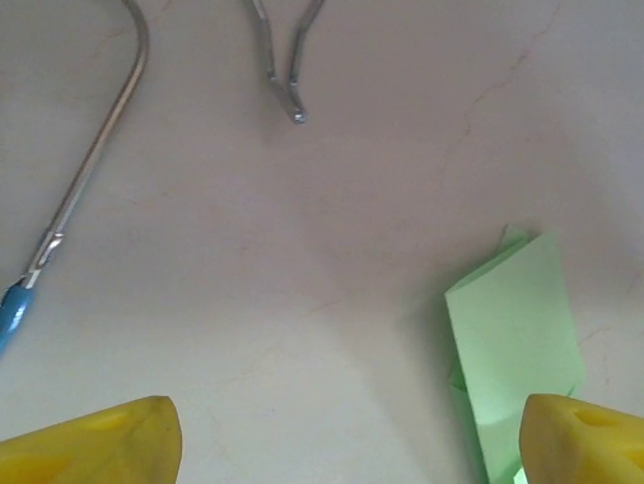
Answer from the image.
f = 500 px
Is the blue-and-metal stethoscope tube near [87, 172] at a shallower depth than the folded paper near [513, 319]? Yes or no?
Yes
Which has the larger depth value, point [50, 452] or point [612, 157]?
Point [612, 157]
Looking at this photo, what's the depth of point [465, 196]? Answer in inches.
11 inches
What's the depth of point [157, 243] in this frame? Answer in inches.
9 inches
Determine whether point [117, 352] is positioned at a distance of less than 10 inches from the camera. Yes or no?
Yes
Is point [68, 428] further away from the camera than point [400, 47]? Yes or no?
No
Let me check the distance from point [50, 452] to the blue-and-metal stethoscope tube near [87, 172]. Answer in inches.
6 inches
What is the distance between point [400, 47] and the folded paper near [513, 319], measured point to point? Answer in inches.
7 inches
